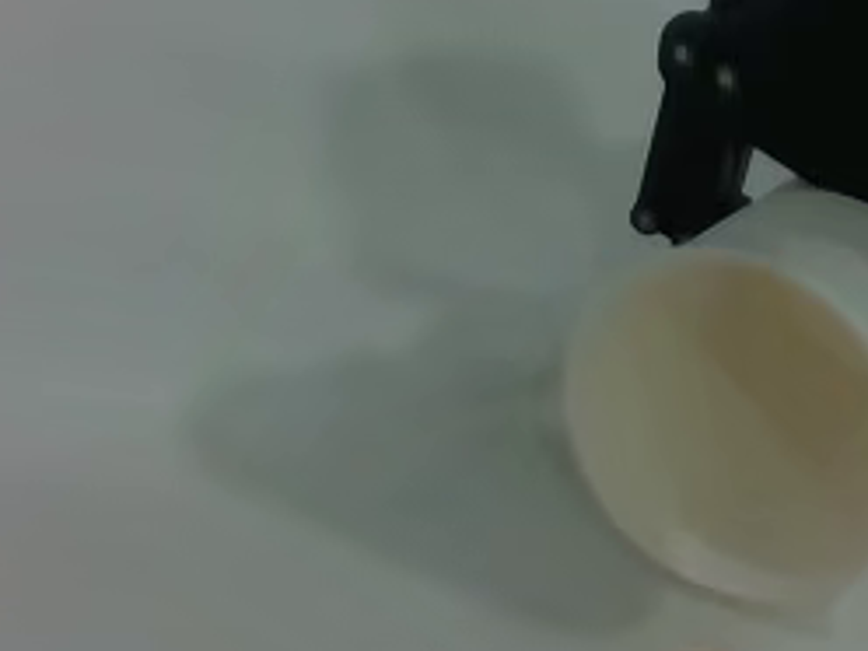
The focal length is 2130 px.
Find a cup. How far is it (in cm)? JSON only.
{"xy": [743, 421], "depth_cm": 39.7}
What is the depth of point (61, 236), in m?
0.492
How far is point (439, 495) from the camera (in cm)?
43.6
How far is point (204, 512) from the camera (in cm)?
42.9
